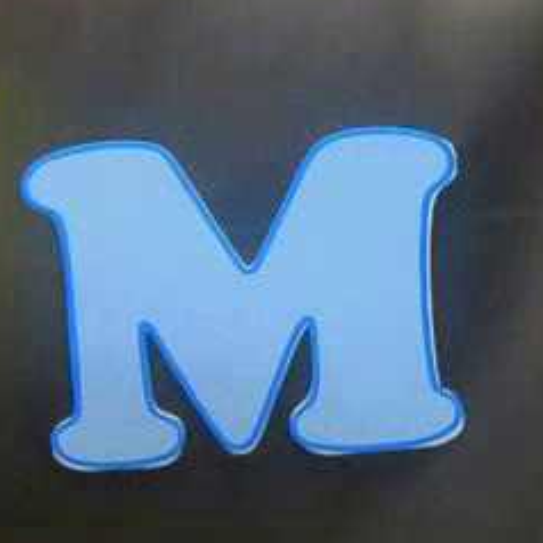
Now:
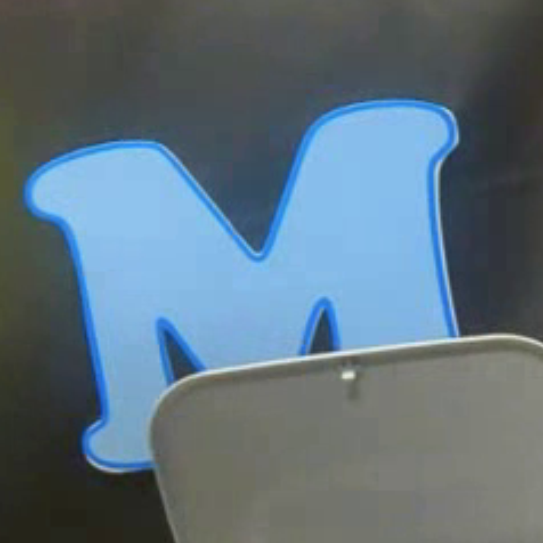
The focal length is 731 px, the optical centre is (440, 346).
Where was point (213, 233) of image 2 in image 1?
[205, 241]
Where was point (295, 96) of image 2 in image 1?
[299, 114]
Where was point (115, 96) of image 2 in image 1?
[121, 95]
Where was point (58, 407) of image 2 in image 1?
[29, 399]
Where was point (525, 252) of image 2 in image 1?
[509, 288]
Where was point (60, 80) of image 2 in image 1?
[67, 73]
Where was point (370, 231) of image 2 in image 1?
[360, 254]
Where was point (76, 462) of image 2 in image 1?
[42, 456]
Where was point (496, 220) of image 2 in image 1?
[483, 254]
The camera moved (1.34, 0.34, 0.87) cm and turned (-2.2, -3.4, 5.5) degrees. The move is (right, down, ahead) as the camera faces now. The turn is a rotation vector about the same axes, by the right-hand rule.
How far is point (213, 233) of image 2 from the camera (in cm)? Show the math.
In image 1: (205, 241)
Lens distortion: too large to triangulate
Depth ≈ 56.2 cm
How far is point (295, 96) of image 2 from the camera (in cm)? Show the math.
In image 1: (299, 114)
Lens distortion: too large to triangulate
Depth ≈ 56.4 cm
